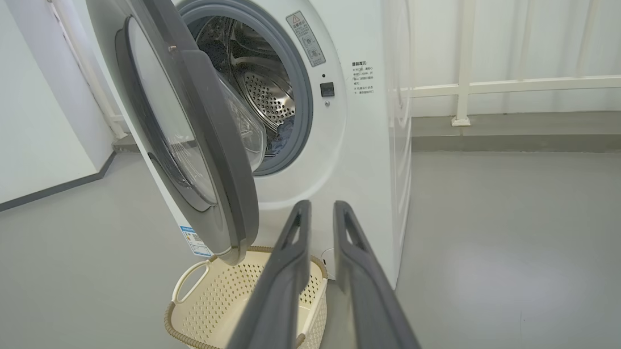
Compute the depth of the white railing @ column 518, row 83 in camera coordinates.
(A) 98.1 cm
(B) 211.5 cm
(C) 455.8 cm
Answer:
(A)
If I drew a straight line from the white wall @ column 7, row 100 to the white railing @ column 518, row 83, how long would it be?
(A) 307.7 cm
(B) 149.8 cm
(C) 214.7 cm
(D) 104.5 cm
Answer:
(C)
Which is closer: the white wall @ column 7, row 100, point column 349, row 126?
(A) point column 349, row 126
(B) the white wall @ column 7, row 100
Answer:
(A)
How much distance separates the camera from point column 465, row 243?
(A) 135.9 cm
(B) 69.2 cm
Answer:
(B)
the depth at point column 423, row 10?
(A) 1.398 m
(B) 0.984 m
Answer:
(B)
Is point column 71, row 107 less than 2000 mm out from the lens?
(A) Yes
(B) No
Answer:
(A)
